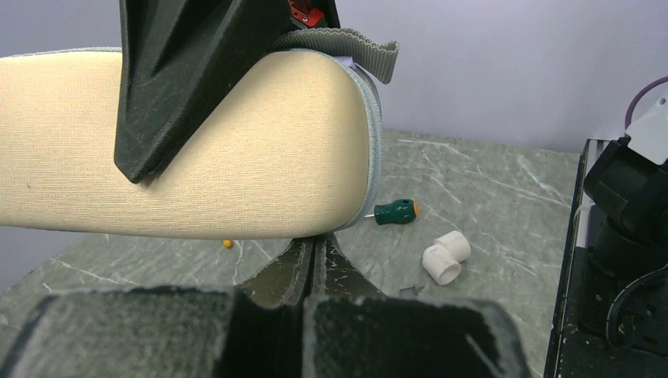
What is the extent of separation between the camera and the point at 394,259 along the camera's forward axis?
44.6 centimetres

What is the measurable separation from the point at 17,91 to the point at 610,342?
460 mm

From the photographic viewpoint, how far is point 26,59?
0.425 feet

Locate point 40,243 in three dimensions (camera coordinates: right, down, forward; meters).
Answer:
(-0.485, 0.087, 0.557)

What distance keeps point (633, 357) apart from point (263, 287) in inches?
15.21

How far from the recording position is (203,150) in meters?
0.112

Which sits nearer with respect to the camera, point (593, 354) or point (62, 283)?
point (593, 354)

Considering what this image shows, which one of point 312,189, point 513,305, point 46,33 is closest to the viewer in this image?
point 312,189

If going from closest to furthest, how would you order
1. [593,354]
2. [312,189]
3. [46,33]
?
[312,189] → [593,354] → [46,33]

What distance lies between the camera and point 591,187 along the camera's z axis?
33.4 cm

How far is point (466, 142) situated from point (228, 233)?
0.610 m

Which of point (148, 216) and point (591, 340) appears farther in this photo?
point (591, 340)

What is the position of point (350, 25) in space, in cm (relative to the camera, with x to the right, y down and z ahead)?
(3.4, -33.5, 68.4)

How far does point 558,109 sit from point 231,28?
0.633 metres

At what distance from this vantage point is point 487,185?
53.4cm

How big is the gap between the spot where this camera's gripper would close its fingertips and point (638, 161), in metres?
0.312

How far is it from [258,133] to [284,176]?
17 millimetres

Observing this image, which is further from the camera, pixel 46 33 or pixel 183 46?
pixel 46 33

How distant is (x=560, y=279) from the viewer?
0.381 m

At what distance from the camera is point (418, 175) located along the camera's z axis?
58.7 centimetres

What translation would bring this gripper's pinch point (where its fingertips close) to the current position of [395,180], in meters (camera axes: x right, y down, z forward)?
(0.112, -0.035, 0.435)

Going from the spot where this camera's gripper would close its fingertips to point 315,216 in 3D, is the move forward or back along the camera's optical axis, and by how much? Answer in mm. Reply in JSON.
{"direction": "back", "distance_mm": 42}

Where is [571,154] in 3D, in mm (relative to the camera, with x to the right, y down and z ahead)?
(397, -61, 561)

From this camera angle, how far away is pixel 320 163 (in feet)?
0.348

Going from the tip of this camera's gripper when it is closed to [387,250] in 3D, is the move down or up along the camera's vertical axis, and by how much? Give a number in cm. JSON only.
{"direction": "down", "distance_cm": 6.3}

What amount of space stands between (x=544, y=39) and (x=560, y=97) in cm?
10.0

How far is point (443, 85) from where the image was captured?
0.654m
